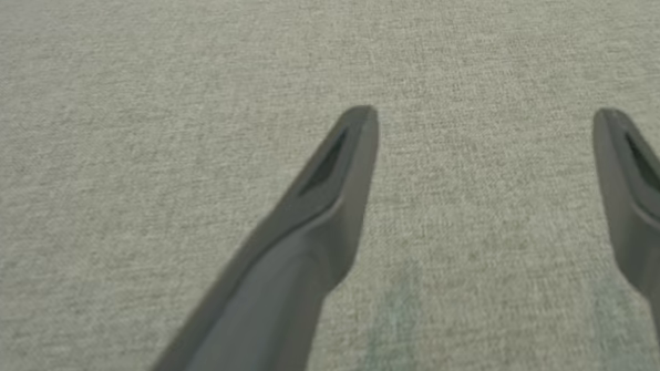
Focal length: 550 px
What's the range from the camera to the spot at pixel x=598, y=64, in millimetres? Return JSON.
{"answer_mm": 177}
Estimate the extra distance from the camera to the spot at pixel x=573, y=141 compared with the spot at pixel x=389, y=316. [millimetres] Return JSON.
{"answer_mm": 24}
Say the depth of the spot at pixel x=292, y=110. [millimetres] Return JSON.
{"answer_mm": 187}
